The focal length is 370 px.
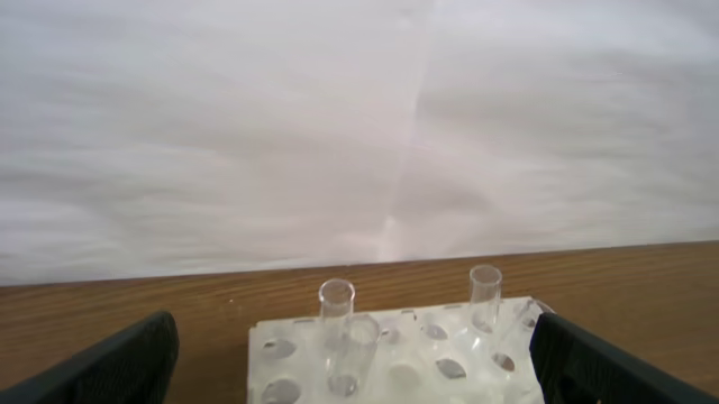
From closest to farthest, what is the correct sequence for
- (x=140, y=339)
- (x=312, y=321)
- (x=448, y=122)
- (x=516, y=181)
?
(x=140, y=339) < (x=312, y=321) < (x=448, y=122) < (x=516, y=181)

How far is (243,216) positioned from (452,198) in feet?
0.642

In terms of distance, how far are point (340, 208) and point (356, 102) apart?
0.097 meters

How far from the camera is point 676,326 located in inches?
14.16

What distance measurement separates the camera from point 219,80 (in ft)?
0.841

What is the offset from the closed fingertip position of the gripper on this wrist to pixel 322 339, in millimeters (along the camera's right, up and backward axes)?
(-16, -38, -100)

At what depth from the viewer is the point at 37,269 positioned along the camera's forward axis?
306 mm

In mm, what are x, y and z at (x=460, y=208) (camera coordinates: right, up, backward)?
(108, -5, -363)

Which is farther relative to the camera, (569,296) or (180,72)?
(569,296)

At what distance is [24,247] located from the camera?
11.55 inches

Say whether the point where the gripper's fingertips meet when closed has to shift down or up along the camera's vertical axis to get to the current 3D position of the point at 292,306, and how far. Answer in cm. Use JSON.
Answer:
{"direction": "down", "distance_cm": 5.7}

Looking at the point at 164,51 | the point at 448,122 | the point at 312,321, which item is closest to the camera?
the point at 312,321

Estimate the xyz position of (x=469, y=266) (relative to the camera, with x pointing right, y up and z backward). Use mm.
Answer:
(128, -69, -396)

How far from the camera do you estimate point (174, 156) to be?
0.277 meters

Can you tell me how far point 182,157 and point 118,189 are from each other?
58 mm

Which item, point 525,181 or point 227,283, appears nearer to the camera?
point 227,283

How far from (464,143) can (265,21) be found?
0.190 metres

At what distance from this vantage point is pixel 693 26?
1.063 ft

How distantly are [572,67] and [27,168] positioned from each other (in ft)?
1.448

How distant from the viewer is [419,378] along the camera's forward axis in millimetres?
192

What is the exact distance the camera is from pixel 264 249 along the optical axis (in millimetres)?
341

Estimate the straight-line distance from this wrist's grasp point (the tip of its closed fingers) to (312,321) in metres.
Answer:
0.117

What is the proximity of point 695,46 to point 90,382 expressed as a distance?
490 millimetres

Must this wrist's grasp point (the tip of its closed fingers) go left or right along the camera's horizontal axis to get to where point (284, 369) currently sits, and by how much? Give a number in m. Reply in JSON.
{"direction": "left", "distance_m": 0.034}

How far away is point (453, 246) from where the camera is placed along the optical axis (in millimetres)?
391

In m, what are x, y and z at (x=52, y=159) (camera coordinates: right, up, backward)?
(-0.217, 0.031, -0.262)

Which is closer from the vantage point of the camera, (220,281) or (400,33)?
(400,33)
